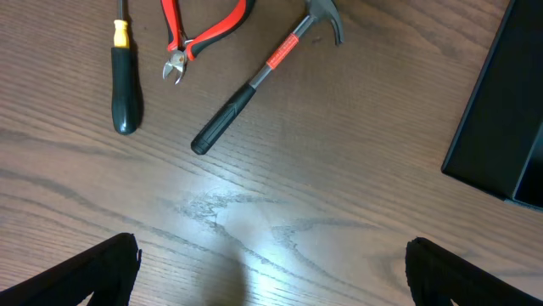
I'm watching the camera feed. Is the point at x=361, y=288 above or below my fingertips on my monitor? Below
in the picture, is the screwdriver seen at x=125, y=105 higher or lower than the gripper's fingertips Higher
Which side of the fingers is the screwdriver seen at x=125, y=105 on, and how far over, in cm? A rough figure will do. 13 cm left
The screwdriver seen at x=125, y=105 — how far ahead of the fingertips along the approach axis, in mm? Approx. 167 mm
